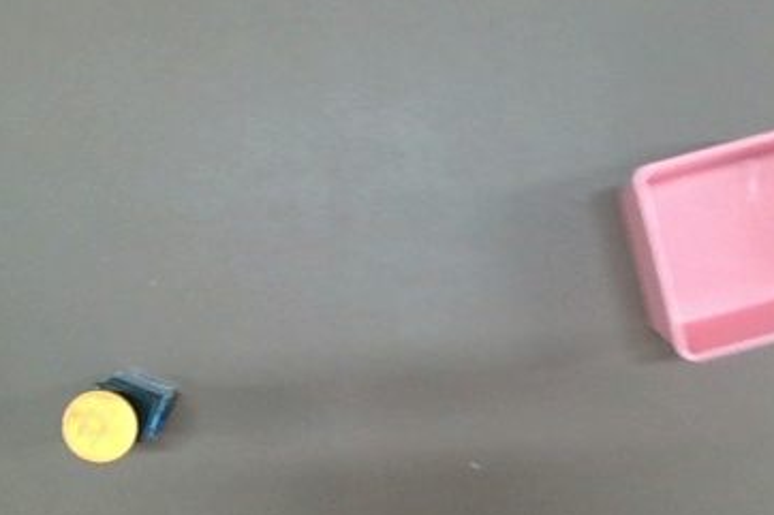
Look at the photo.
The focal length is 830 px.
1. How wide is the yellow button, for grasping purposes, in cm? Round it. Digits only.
4
